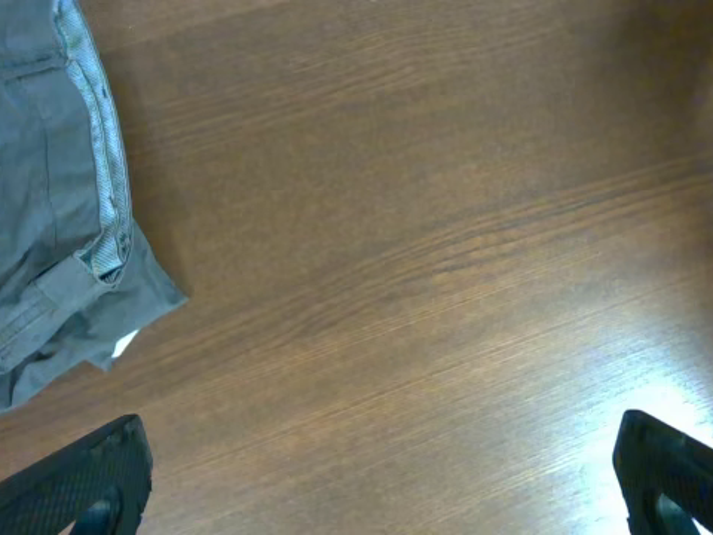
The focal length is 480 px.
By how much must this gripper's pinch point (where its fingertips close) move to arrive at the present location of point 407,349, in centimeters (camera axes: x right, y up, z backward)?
(3.6, -3.1, -28.5)

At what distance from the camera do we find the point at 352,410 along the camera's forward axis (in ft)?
1.220

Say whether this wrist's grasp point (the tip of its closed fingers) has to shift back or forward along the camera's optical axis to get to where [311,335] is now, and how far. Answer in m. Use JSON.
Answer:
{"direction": "forward", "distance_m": 0.285}

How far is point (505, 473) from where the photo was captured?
36.8 centimetres

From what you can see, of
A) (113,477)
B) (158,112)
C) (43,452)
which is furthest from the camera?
(158,112)

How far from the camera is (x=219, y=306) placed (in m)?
0.381

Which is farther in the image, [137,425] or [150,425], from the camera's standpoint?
[150,425]

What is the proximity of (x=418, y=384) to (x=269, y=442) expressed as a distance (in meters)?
0.121

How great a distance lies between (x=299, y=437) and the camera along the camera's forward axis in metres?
0.368

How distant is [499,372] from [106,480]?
1.111ft

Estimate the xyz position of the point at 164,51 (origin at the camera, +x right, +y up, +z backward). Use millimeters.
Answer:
(-159, 180, -410)

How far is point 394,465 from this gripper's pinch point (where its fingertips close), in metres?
0.297

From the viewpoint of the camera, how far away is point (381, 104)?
410 millimetres

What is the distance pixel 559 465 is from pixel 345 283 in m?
0.223

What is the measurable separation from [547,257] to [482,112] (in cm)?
13.7

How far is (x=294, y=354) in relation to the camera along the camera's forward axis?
377 millimetres

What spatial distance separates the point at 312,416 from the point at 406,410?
0.072 m

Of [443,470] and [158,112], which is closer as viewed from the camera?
[443,470]

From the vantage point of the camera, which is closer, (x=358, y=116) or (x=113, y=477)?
(x=113, y=477)

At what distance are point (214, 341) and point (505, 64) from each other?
34.0 centimetres

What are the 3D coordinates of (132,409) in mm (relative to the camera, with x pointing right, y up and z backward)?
(-165, -105, -367)

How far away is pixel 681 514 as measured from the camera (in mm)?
78

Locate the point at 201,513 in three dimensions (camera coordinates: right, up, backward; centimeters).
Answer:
(-11.3, -18.0, -35.8)

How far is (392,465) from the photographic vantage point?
0.367 metres

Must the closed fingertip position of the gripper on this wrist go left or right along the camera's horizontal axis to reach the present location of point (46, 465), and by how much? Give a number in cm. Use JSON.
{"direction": "left", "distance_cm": 5.1}

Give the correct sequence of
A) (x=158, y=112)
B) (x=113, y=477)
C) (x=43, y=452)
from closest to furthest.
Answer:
(x=113, y=477) < (x=43, y=452) < (x=158, y=112)

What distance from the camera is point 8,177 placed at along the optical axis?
0.357 meters
